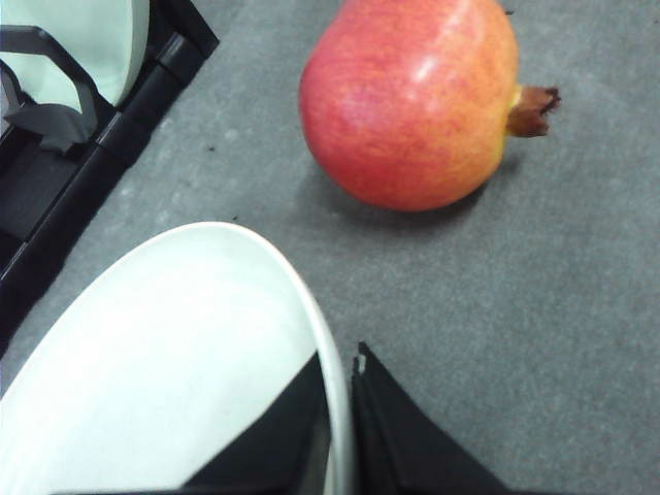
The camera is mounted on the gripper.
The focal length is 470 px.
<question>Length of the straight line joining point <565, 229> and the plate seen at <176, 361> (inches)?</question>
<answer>6.2 in</answer>
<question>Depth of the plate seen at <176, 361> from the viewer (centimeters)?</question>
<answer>19.1 cm</answer>
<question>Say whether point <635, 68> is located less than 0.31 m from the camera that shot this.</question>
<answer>yes</answer>
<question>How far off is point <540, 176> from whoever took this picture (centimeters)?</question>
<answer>18.4 cm</answer>
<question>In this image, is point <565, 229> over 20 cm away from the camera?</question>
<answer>no</answer>
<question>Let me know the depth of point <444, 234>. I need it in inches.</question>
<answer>7.4 in</answer>
